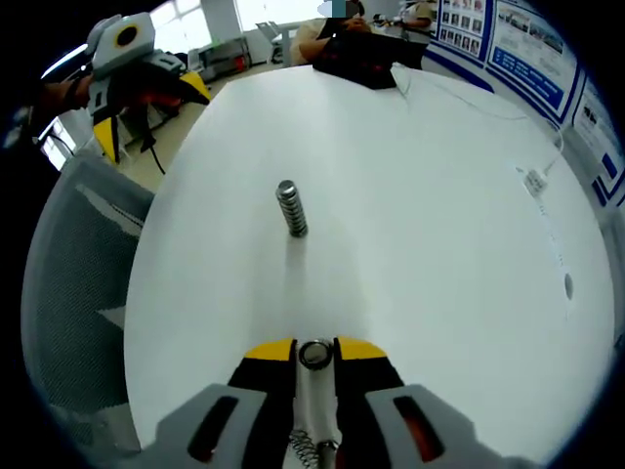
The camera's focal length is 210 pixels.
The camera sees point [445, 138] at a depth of 236 mm.
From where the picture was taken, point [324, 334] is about 139 mm away.
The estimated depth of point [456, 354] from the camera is 119 mm.
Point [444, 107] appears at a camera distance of 287 mm.
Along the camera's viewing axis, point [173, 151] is 1671 mm out.
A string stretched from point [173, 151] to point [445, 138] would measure 2401 mm.
